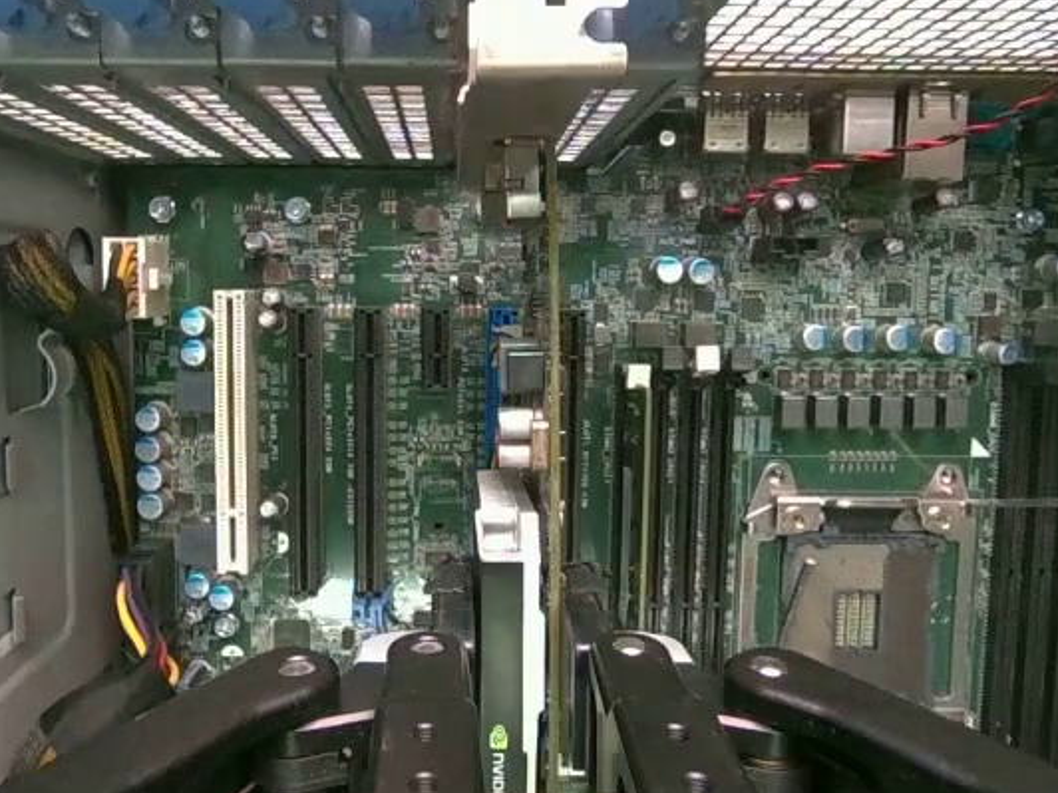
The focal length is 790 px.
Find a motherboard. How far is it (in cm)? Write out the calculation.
Position in the image: (790, 358)
Endpoints: (140, 409), (1004, 414)
Size in pixels = √((1004 − 140)² + (414 − 409)²) = 864 px
True size ≈ 27.2 cm
Distance = focal length × true size ÷ size in pixels = 790 × 27.2 ÷ 864 = 24.9 cm
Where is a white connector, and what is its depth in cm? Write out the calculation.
Position in the image: (154, 279)
Endpoints: (136, 237), (136, 318)
Size in pixels = 318 − 237 = 81 px
True size ≈ 2.3 cm
Distance = focal length × true size ÷ size in pixels = 790 × 2.3 ÷ 81 = 22.4 cm
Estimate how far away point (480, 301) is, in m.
0.244
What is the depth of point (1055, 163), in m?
0.242
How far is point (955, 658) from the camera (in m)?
0.253
